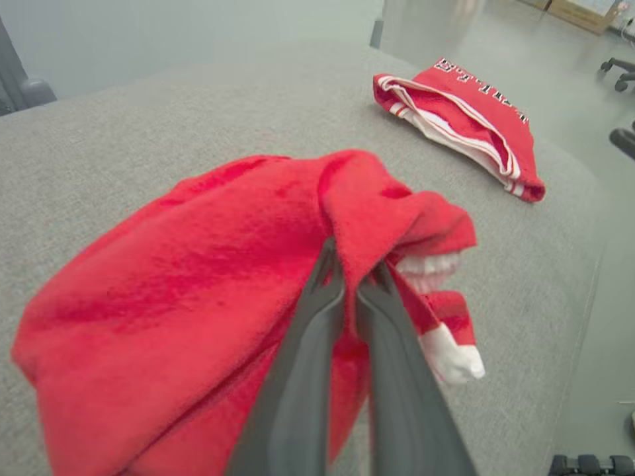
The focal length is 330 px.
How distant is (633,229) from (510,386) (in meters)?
1.197

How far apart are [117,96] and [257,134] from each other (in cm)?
14.3

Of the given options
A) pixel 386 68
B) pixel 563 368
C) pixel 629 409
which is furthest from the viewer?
pixel 629 409

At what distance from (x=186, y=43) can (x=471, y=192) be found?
65.4cm

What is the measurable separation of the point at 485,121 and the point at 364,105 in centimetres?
13.5

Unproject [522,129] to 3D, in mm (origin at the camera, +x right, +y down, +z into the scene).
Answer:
(240, -128, 358)

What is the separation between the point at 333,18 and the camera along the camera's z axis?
90.2 centimetres

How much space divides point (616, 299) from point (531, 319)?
0.860m

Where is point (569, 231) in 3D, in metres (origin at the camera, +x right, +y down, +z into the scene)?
(0.257, -0.006, 0.309)

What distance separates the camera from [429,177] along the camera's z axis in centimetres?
30.3

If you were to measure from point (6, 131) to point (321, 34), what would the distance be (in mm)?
863

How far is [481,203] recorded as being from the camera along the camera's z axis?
296 mm

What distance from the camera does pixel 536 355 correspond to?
22.0 centimetres

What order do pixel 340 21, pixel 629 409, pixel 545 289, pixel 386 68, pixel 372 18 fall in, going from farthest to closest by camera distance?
pixel 372 18 > pixel 340 21 > pixel 629 409 > pixel 386 68 > pixel 545 289

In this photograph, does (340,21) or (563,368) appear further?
(340,21)

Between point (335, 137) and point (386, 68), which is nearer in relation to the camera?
point (335, 137)

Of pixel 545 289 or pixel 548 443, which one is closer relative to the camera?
pixel 548 443

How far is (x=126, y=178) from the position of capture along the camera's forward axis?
233 mm

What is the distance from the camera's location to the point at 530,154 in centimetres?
34.0

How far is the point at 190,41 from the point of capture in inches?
26.08

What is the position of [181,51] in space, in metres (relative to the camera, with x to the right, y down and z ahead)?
(-0.279, -0.383, 0.663)

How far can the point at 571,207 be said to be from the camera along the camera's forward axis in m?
0.336

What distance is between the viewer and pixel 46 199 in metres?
0.213
